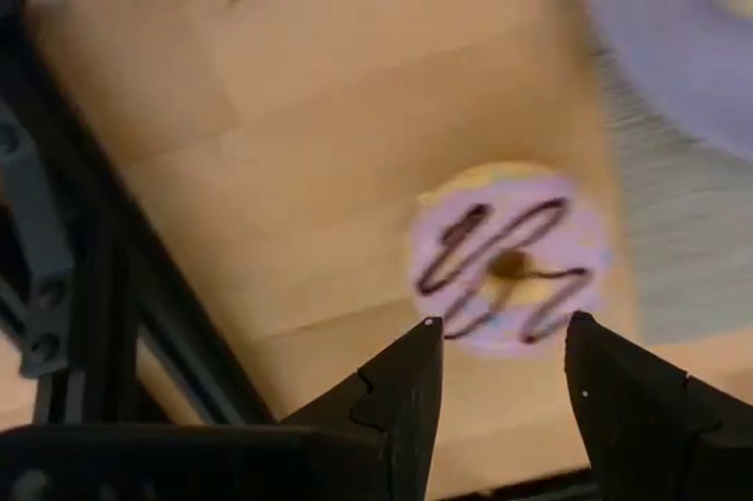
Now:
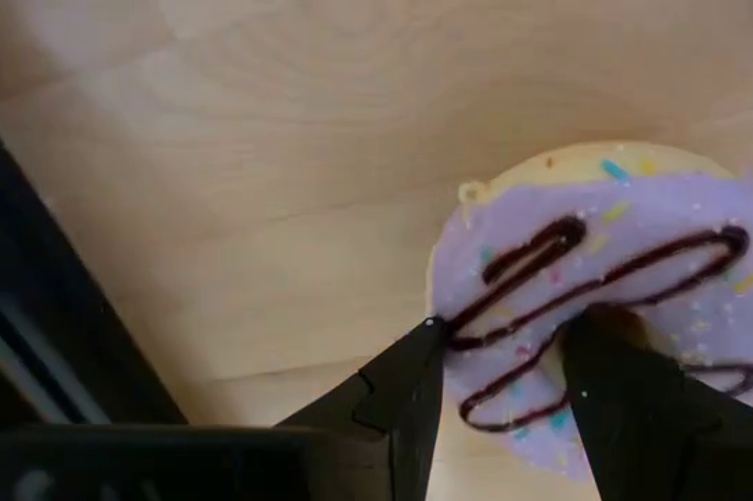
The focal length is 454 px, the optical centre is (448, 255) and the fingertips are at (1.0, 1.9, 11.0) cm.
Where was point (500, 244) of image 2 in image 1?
[445, 223]
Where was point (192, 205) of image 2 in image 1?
[250, 220]
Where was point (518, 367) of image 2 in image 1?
[466, 293]
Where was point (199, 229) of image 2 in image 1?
[256, 233]
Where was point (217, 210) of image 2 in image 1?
[266, 222]
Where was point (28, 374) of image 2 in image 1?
[158, 345]
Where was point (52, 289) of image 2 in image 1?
[164, 285]
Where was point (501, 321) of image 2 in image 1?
[453, 266]
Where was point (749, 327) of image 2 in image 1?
[577, 248]
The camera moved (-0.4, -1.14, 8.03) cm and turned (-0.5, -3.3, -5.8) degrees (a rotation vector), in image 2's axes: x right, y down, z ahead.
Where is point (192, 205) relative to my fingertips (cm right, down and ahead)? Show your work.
Match in image 1: (250, 220)
Lens distortion: small
With the camera's turn undone = (250, 220) rotated by (0.5, 3.3, 5.8) degrees = (285, 199)
Parallax in x = 285 - 192 = 93 px
Pixels from centre = 285 - 448 = -163 px
Depth = (focal length * move right - pixels from centre * move ahead) / parallax = (454 * (-0.4) - (-163) * 8.03) / 93 = (-181.6 - (-1308.89)) / 93 = 1127.29 / 93 = 12.1 cm
Right of the camera = (x - centre x) * depth / focal length = (192 - 448) * 12.1 / 454 = -6.8 cm
Down from the camera = (y - centre y) * depth / focal length = (205 - 255) * 12.1 / 454 = -1.3 cm
From the fingertips = (right, down, depth) - fingertips = (-6.8, -1.3, 12.1) - (1.0, 1.9, 11.0) = (-7.8, -3.2, 1.1) cm
If I closed now, would that point be between the fingertips? no
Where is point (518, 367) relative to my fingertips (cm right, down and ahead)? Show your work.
Match in image 1: (466, 293)
Lens distortion: small
With the camera's turn undone = (466, 293) rotated by (0.5, 3.3, 5.8) degrees = (488, 292)
Parallax in y = 292 - 367 = -75 px
Pixels from centre = 292 - 255 = 37 px
Depth = (focal length * move down - pixels from centre * move ahead) / parallax = (454 * (-1.14) - 37 * 8.03) / (-75) = (-517.56 - 297.11) / (-75) = -814.67 / (-75) = 10.9 cm
Right of the camera = (x - centre x) * depth / focal length = (518 - 448) * 10.9 / 454 = 1.7 cm
Down from the camera = (y - centre y) * depth / focal length = (367 - 255) * 10.9 / 454 = 2.7 cm
From the fingertips = (right, down, depth) - fingertips = (1.7, 2.7, 10.9) - (1.0, 1.9, 11.0) = (0.7, 0.8, -0.1) cm
If I closed now, would that point be between the fingertips? yes
